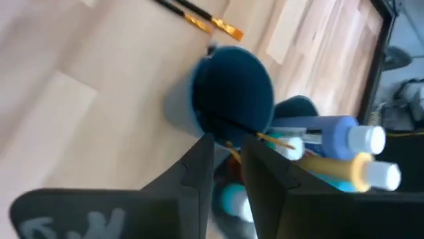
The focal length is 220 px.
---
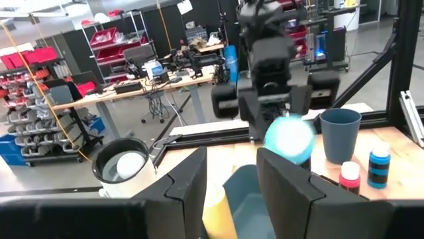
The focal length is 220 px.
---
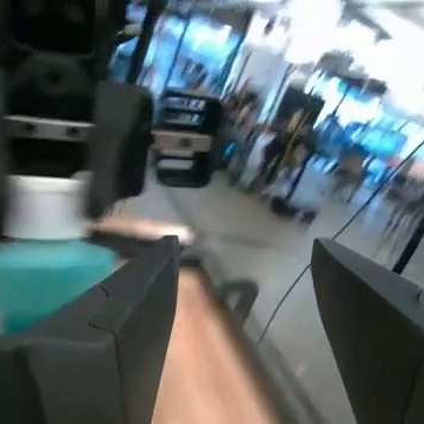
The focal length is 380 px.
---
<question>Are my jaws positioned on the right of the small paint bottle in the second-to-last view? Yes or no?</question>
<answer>No</answer>
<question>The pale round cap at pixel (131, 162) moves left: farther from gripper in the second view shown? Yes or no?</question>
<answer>Yes</answer>
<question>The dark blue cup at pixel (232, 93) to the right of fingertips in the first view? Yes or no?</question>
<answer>Yes</answer>
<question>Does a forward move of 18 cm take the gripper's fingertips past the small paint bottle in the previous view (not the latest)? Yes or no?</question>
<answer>No</answer>
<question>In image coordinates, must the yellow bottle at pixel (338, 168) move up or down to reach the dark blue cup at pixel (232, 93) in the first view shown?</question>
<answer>Up</answer>
